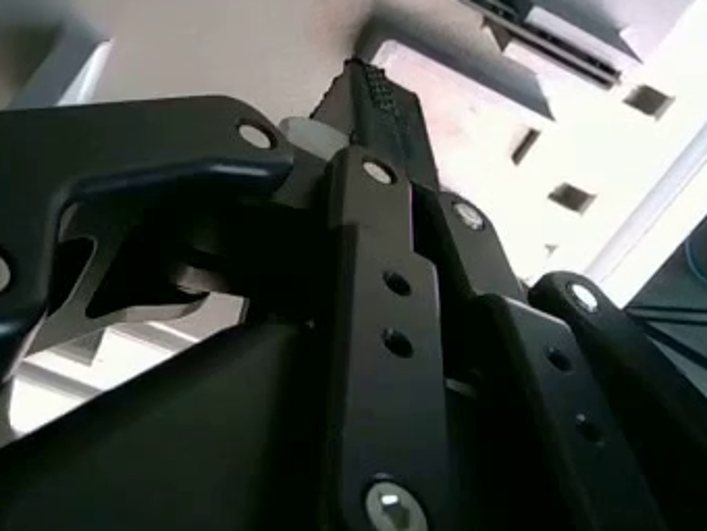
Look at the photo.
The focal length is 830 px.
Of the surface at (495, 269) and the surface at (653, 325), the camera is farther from the surface at (653, 325).
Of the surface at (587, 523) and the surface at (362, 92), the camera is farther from the surface at (362, 92).
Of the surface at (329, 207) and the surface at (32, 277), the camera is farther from the surface at (329, 207).
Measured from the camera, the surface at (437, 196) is 133mm away.
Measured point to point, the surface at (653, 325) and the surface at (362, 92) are 1174mm apart.
